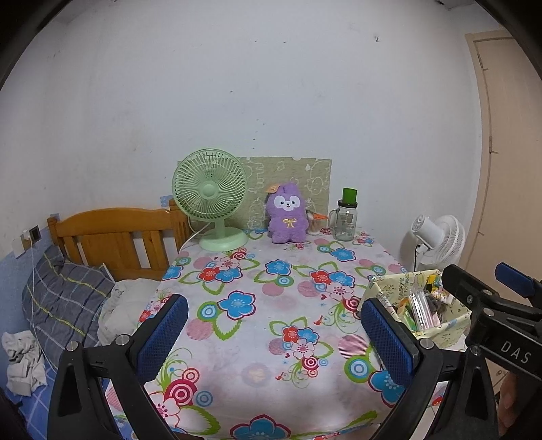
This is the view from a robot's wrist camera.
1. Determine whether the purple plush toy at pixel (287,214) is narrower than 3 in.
No
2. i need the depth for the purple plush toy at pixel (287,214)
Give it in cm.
70.0 cm
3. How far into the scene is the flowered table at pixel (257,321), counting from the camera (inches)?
15.4 in
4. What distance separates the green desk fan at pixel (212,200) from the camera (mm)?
549 mm
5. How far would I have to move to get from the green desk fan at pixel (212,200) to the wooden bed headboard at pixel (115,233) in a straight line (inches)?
23.0 in
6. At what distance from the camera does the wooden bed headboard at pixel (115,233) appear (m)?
0.742 m
